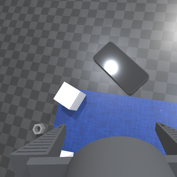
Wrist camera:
From the viewpoint of this photo, the cube located at x=69, y=96 is 33 centimetres away.
The range from the camera to the nut located at x=36, y=129 is 38 centimetres.
The point at x=103, y=72 has a depth from the camera of 37 centimetres.
distance from the phone located at x=121, y=68 to the nut located at x=36, y=129 is roughly 28 centimetres
Between the point at x=12, y=55 and the phone located at x=121, y=68, the object deeper in the scene is the point at x=12, y=55.
Checking the point at x=140, y=117 against the point at x=53, y=86, the one with less depth is the point at x=140, y=117.
